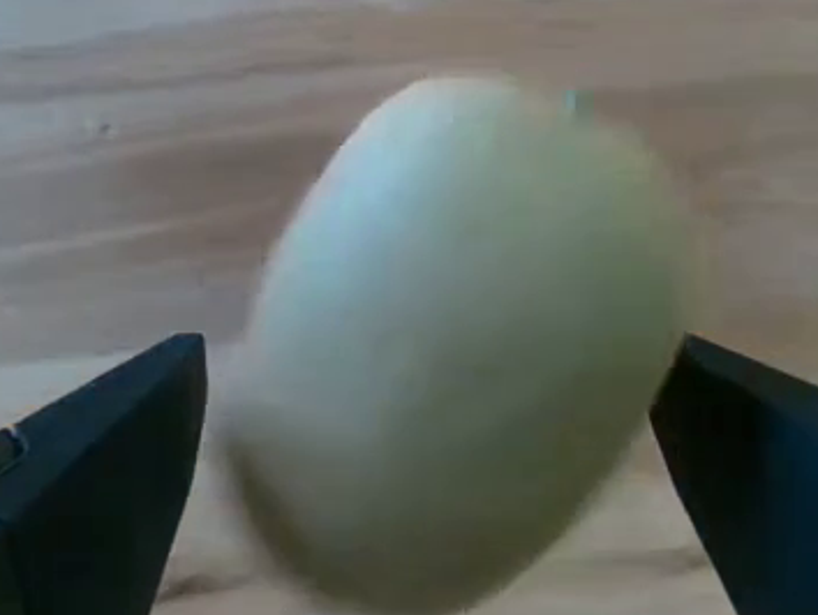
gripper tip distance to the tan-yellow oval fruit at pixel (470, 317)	2.0 centimetres.
